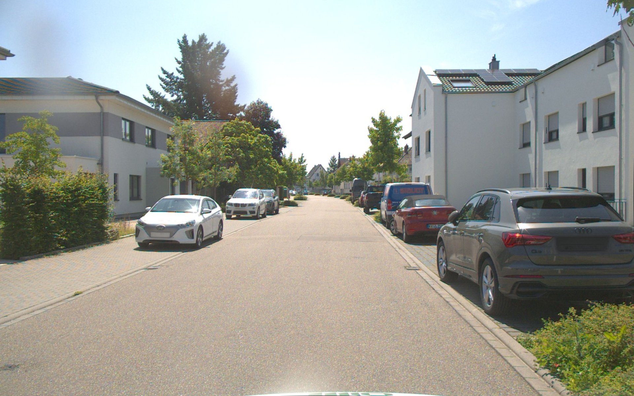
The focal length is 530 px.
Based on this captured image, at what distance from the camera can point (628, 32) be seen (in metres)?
4.22

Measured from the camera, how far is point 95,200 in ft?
52.8

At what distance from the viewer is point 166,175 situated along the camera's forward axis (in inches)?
1213

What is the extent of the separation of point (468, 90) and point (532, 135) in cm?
515

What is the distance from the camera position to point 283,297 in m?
8.09

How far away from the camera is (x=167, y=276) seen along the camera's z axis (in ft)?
34.4

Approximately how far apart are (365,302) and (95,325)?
3631 mm

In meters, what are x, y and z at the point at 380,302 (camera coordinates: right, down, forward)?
(0.86, 1.49, 7.78)

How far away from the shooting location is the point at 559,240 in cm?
589

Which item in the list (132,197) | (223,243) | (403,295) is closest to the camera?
(403,295)

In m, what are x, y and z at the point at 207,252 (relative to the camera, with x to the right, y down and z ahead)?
(-3.15, 1.50, 14.60)

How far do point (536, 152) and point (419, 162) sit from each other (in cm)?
1016

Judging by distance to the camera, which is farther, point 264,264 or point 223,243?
point 223,243

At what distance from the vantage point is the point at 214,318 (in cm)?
696

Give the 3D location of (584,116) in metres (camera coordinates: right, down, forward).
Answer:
(12.10, -3.44, 24.57)

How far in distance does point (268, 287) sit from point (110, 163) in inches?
883

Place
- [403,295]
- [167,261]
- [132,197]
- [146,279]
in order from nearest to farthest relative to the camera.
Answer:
1. [403,295]
2. [146,279]
3. [167,261]
4. [132,197]

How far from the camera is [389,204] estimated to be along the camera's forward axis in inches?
883

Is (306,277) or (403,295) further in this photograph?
(306,277)

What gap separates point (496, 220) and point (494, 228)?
25 centimetres

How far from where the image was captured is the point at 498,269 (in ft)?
22.5

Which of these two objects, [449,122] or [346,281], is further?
[449,122]

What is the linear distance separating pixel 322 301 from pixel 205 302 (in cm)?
170
